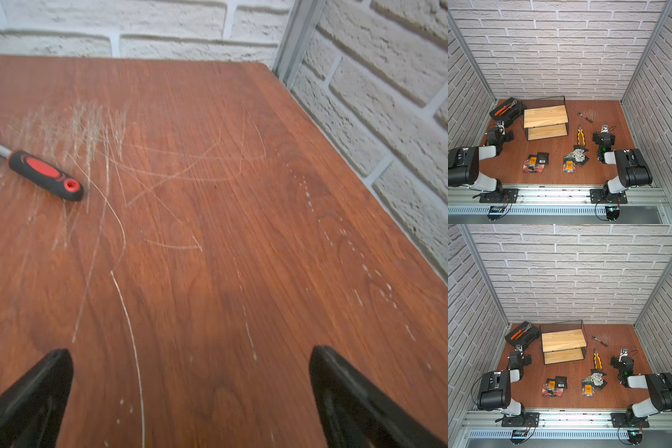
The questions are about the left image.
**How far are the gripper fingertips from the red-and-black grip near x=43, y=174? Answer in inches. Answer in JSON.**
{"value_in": 6.6}

